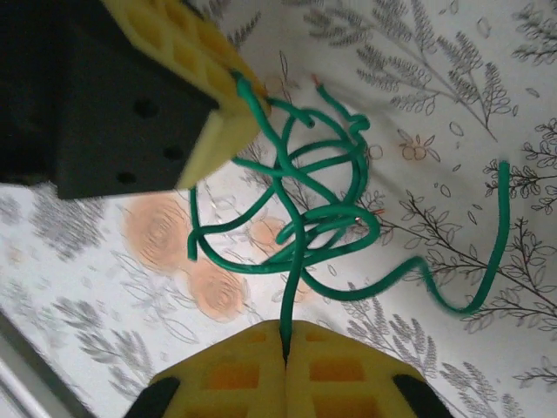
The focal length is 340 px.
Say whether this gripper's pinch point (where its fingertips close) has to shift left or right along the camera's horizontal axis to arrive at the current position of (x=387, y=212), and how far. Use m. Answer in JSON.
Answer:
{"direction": "right", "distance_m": 0.042}

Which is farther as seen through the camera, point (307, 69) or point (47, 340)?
point (47, 340)

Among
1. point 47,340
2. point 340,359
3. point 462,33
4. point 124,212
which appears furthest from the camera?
point 47,340

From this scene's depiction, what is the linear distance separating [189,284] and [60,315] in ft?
0.288

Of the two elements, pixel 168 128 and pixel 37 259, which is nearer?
pixel 168 128

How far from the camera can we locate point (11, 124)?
0.082 meters

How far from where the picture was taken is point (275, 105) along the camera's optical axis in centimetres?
13.5

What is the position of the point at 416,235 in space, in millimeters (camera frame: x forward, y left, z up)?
(135, -54, -11)

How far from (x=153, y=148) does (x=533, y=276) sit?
139 millimetres

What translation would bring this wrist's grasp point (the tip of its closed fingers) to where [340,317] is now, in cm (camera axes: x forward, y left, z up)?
(5.3, -2.5, -1.1)

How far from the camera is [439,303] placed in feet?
0.442

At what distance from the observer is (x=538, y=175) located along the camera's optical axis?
12.2 cm

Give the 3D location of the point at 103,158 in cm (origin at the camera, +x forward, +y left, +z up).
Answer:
(9.0, 4.8, 1.3)

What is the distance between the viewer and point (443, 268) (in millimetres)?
133

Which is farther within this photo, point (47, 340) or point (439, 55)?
point (47, 340)

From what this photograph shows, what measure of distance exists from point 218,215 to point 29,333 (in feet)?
0.479

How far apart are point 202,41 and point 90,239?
126 millimetres

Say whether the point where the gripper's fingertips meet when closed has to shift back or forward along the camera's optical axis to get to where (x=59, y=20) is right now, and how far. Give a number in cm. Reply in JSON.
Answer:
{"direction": "back", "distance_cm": 2.8}

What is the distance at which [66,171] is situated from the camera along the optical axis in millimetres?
92

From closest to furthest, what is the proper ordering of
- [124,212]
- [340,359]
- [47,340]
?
[340,359] → [124,212] → [47,340]

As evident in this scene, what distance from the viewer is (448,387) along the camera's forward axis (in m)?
0.136

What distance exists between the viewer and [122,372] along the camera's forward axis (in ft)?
0.598

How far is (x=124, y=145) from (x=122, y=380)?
0.152 meters

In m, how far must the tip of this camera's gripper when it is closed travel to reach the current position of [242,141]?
0.062

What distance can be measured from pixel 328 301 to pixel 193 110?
10.0 cm

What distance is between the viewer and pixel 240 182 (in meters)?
0.154

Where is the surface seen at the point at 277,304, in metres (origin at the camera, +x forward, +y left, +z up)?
(0.154, 0.002, -0.043)
